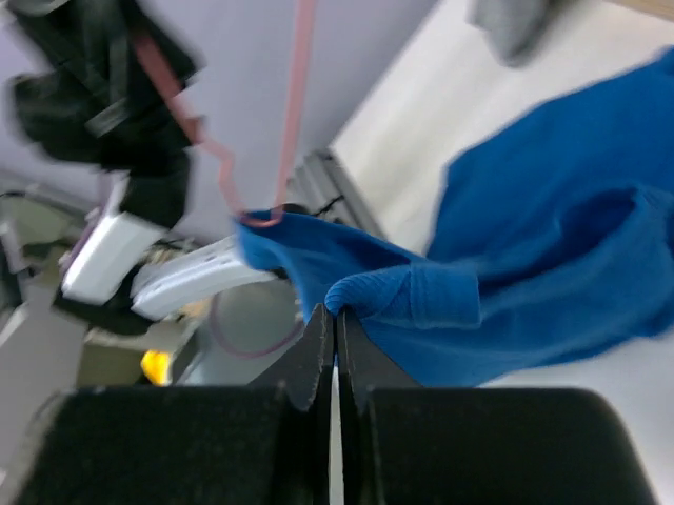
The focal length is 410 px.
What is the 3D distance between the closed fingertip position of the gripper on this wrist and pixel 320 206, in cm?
56.4

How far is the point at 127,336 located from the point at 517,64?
1.955ft

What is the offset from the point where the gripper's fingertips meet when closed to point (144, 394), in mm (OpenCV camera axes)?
(-14, -8, -115)

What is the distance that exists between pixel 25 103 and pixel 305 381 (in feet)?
1.17

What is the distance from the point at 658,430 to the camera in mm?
281

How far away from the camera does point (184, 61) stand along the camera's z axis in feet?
0.83

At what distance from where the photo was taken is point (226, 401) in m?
0.03

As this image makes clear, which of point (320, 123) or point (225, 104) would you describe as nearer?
point (225, 104)

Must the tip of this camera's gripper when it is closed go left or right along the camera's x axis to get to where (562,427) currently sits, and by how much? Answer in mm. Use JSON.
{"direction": "right", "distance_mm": 19}

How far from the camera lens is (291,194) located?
802 mm

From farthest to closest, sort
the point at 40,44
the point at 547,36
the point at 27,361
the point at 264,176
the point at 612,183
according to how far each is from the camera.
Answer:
the point at 27,361 → the point at 264,176 → the point at 547,36 → the point at 612,183 → the point at 40,44

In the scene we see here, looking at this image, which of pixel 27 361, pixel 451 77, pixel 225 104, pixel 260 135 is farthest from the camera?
pixel 27 361

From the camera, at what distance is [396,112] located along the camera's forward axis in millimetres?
631

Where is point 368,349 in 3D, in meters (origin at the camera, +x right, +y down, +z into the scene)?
(0.006, 0.022, 0.098)

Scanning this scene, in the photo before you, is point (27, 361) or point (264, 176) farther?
point (27, 361)

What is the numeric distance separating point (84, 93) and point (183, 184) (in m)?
0.13

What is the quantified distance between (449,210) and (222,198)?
500 millimetres

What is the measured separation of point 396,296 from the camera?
140mm

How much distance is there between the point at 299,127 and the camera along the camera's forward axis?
76.1 centimetres

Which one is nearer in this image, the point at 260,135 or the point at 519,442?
the point at 519,442

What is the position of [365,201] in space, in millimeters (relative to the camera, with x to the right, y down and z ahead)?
(37, -83, 615)

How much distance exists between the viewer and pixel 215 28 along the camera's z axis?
614mm

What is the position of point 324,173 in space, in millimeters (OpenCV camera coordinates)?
(-29, -149, 733)

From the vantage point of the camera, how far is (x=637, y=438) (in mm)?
288

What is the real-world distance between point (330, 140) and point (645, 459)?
2.201 ft

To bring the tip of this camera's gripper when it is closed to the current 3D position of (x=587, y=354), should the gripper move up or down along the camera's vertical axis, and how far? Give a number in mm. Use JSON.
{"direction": "down", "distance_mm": 57}

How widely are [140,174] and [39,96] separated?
0.09m
